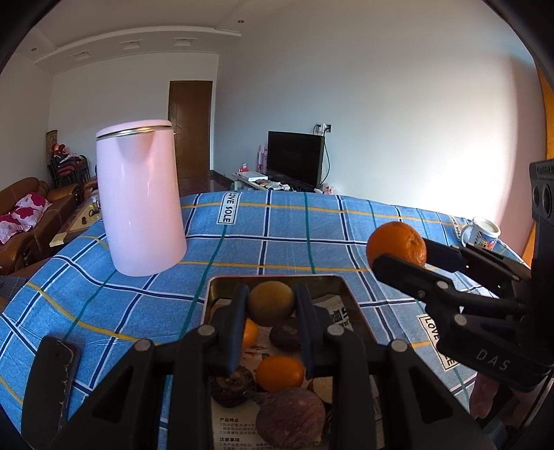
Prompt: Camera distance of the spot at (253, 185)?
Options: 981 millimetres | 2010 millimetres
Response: 2010 millimetres

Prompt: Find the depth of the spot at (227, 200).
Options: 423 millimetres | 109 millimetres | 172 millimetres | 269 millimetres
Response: 423 millimetres

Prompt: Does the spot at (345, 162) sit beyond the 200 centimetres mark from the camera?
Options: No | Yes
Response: No

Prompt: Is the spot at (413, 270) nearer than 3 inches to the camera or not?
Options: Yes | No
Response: No

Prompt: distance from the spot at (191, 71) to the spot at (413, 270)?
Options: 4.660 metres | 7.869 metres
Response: 4.660 metres

